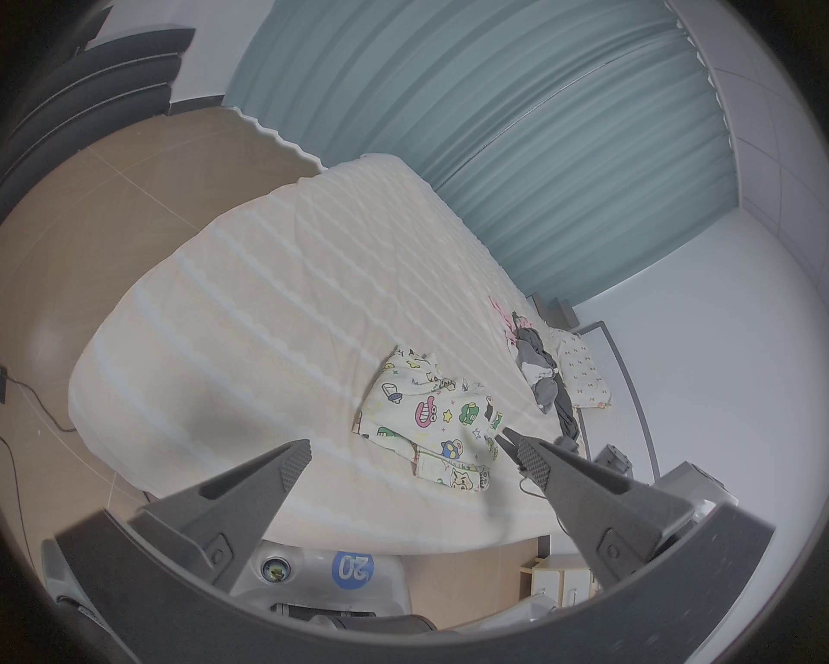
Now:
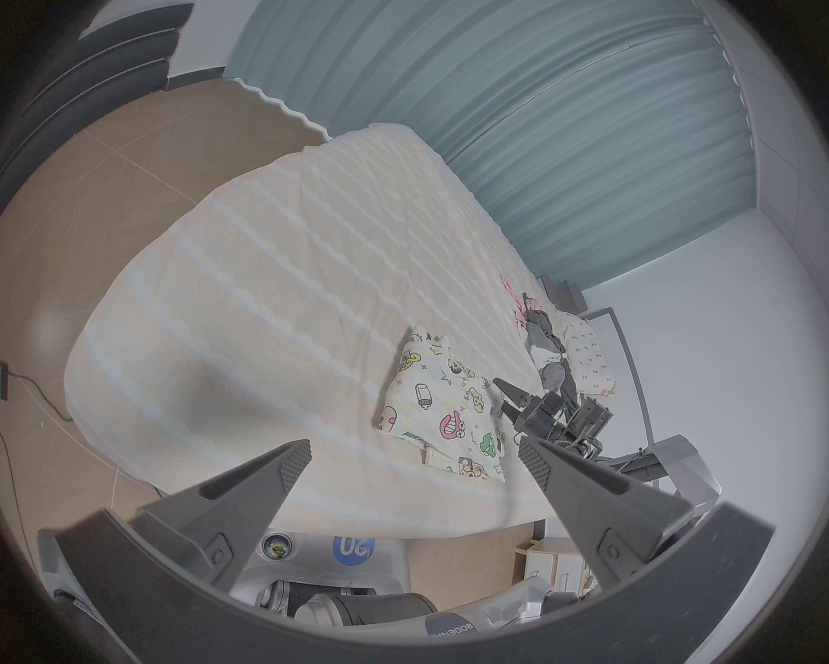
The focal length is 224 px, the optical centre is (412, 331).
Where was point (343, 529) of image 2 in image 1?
[336, 541]
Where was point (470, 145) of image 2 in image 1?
[457, 171]
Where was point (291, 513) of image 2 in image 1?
[285, 523]
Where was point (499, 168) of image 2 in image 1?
[485, 193]
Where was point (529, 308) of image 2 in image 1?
[519, 326]
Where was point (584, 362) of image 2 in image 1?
[578, 376]
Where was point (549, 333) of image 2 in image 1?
[540, 349]
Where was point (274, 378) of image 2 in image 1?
[270, 392]
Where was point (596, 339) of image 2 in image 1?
[589, 353]
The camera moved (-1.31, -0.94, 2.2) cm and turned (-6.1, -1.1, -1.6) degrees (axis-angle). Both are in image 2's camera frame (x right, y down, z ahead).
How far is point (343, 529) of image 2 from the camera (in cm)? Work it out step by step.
In image 1: (336, 541)
Lens distortion: too large to triangulate
Estimated depth ~ 20.0 cm
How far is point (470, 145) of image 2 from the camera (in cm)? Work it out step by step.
In image 1: (457, 171)
Lens distortion: too large to triangulate
Estimated depth ~ 107.9 cm
